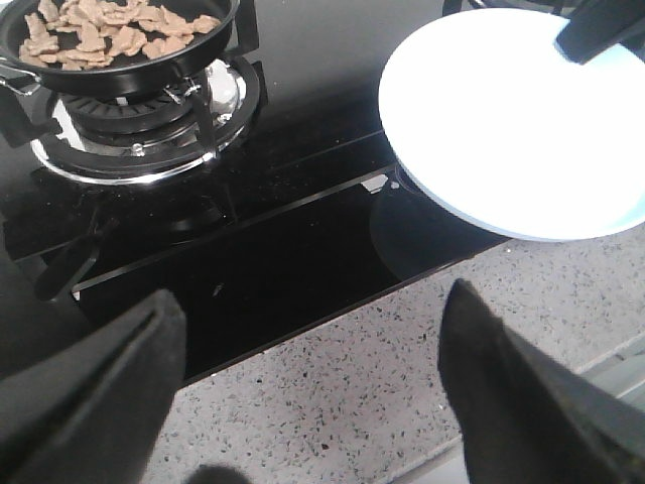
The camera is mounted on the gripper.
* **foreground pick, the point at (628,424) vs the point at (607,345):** The point at (628,424)
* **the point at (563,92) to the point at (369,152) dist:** 14 centimeters
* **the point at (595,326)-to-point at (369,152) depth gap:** 9 centimeters
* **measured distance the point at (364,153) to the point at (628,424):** 31 centimeters
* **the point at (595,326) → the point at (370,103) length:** 23 centimeters
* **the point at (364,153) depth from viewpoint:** 37 centimeters
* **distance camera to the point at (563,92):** 34 centimeters
